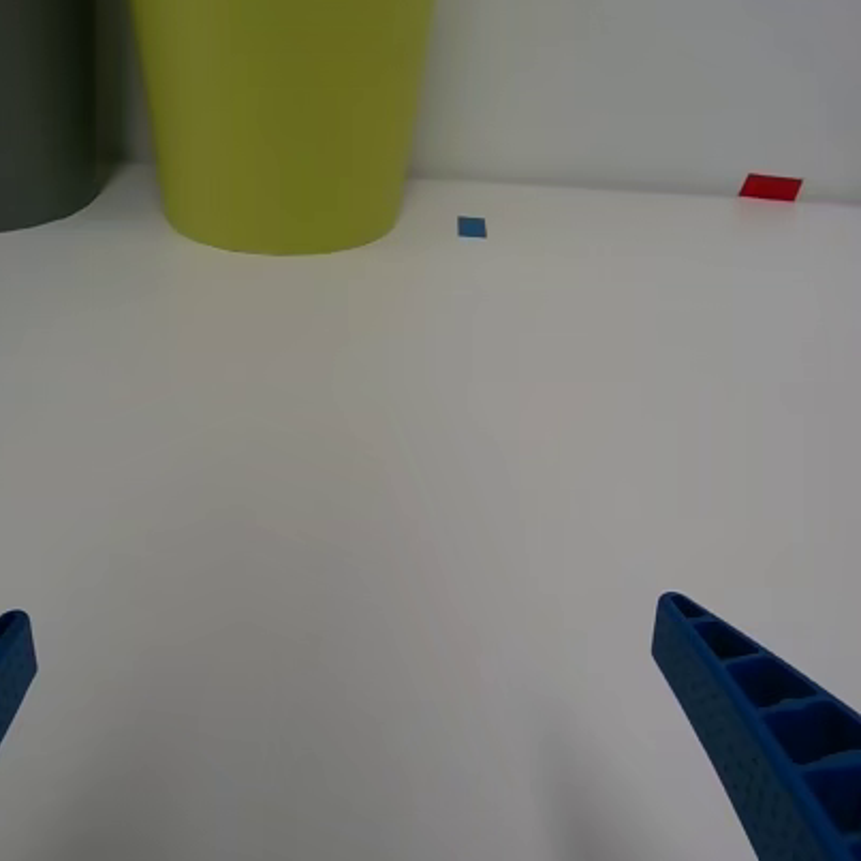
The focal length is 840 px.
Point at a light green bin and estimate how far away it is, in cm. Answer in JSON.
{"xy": [283, 5], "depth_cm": 42.7}
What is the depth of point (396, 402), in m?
0.373
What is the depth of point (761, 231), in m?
0.590
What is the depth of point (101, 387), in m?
0.373
